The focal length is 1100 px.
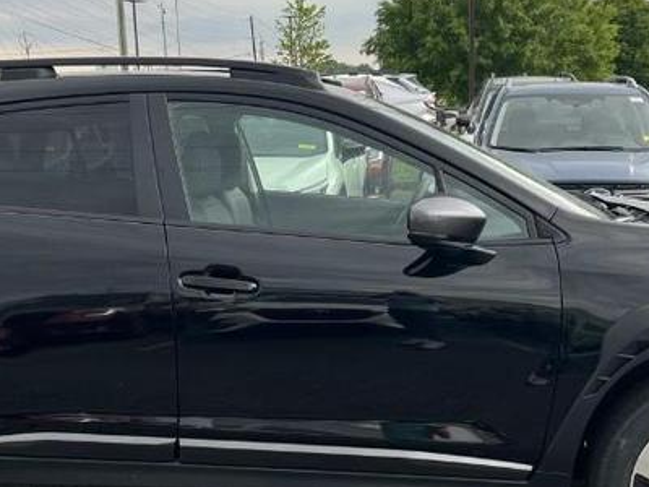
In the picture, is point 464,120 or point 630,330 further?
point 464,120

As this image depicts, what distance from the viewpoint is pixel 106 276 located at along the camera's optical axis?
3.69 meters

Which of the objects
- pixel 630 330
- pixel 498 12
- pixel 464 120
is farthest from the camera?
pixel 498 12

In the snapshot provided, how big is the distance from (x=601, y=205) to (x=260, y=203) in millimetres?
1388

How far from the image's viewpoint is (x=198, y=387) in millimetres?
3685

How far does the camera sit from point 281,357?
3.63 meters

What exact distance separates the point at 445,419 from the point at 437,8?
148 ft

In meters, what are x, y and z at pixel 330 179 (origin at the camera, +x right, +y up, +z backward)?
(0.02, 0.22, -3.86)

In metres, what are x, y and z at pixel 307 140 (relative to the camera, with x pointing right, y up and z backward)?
(-0.06, 0.35, -3.87)

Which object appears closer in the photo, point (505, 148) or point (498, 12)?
point (505, 148)

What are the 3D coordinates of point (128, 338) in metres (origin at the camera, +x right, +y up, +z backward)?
(-0.66, -0.32, -3.68)

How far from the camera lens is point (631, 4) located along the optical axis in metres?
79.0

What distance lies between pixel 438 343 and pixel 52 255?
4.36 feet

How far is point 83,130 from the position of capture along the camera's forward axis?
3901mm

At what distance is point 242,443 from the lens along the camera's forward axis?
12.2 ft

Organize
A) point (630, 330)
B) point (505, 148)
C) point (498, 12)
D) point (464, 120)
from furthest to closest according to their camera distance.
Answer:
point (498, 12), point (464, 120), point (505, 148), point (630, 330)

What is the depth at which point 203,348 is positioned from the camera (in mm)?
3650

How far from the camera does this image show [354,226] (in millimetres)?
3711

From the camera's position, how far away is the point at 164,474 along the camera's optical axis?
3.78m

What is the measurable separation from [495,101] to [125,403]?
7426mm

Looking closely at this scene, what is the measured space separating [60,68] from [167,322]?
3.61ft

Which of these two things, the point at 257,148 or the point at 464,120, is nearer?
the point at 257,148

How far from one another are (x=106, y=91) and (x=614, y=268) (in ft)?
6.05
